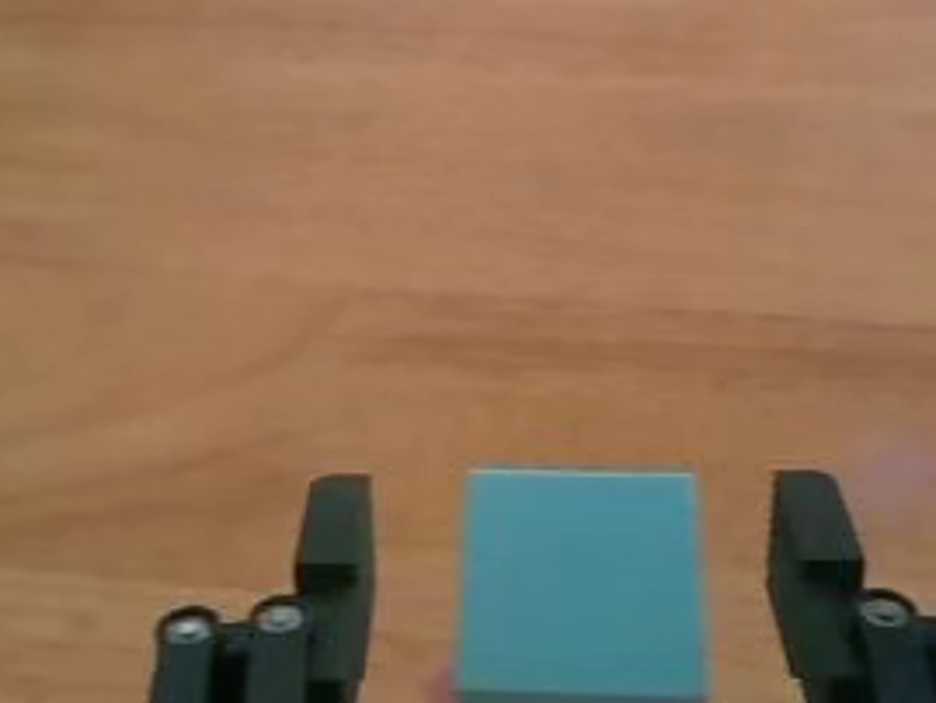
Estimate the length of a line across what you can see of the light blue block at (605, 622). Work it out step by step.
Actual size ≈ 2.8 cm
Edge pixels: (461, 622), (704, 622)
Apparent size = 704 - 461 = 243 px
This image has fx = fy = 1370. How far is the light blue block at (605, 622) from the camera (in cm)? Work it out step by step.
Distance from the camera = focal length × actual size / apparent size = 1370 × 2.8 / 243 = 15.8 cm
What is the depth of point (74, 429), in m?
0.291
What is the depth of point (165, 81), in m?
0.366
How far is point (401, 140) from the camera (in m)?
0.347
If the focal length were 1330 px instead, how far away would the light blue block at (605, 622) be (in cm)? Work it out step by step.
Distance from the camera = focal length × actual size / apparent size = 1330 × 2.8 / 243 = 15.3 cm
